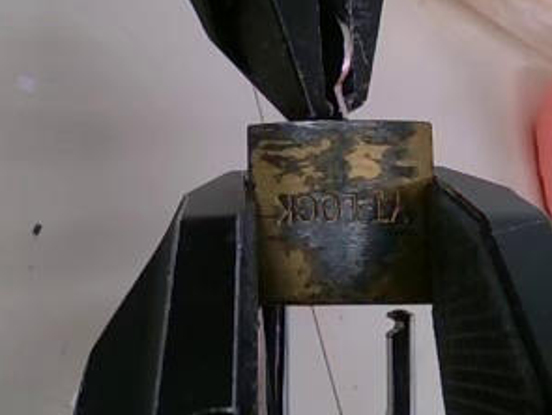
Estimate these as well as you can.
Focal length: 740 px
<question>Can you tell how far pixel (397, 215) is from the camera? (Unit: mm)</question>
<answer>approx. 95 millimeters</answer>
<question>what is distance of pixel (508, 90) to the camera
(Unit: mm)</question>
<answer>approx. 480 millimeters</answer>
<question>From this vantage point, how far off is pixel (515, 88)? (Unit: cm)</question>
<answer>approx. 48.8 centimeters</answer>
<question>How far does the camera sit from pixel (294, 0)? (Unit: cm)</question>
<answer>approx. 9.7 centimeters</answer>
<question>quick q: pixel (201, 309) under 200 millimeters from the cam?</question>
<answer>yes</answer>
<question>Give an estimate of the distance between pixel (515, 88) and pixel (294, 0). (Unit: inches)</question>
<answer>approx. 16.6 inches</answer>
